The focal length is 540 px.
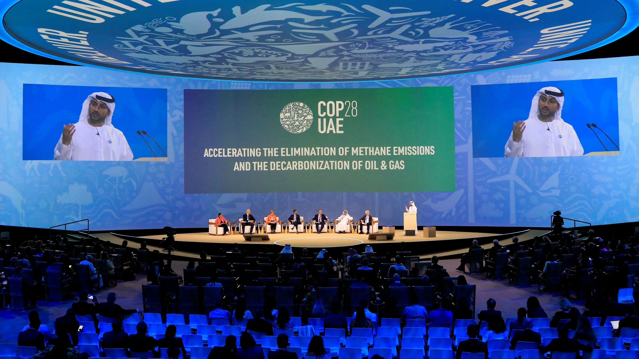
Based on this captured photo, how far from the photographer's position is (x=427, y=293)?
27.7 ft

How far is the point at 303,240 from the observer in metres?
16.6

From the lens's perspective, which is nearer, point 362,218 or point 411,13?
point 411,13

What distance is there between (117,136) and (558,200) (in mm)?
15209

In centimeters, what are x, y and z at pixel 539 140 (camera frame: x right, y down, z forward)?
(751, -135, 1844)

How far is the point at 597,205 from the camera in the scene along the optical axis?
18.3 meters

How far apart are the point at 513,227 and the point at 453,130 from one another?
395 centimetres

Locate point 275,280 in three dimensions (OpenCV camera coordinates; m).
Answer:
(-0.78, 1.78, 9.55)

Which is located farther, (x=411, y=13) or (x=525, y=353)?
(x=411, y=13)

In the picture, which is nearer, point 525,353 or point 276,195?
point 525,353

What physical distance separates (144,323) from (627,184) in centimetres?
1736

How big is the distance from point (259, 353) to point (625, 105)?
17.4 meters

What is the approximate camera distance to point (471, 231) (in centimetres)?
1891

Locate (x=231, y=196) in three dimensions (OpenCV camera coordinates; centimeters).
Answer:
(-314, 62, 1927)

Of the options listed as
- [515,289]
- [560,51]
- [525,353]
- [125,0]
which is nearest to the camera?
[525,353]

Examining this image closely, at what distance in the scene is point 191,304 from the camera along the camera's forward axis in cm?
836

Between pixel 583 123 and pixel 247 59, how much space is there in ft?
38.4

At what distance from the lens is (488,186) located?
1889 centimetres

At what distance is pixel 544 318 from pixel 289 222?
12213 mm

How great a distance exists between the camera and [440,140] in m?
18.8

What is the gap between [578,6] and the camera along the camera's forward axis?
8930mm

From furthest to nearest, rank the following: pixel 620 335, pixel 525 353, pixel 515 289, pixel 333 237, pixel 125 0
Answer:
1. pixel 333 237
2. pixel 515 289
3. pixel 125 0
4. pixel 620 335
5. pixel 525 353

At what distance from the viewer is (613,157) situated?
18.2 metres
